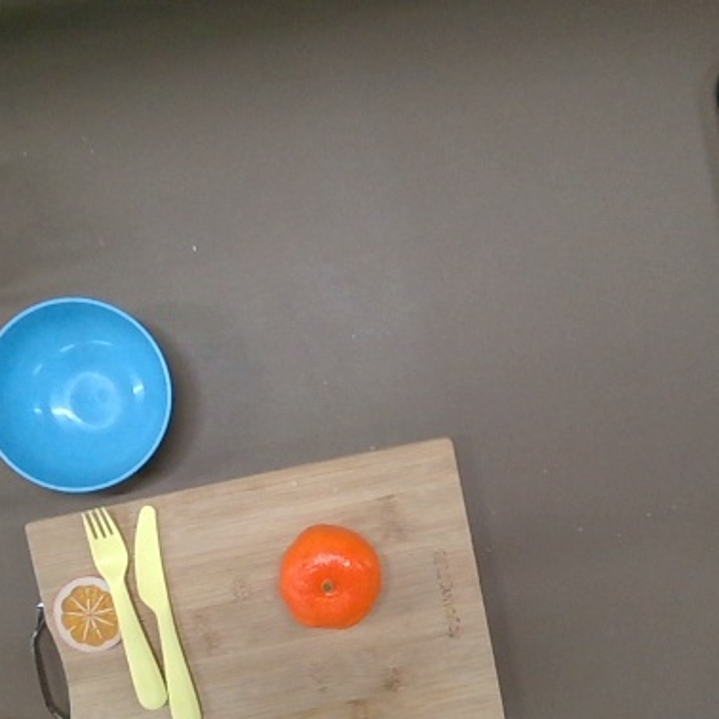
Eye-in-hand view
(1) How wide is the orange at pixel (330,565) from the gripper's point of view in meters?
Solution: 0.070 metres
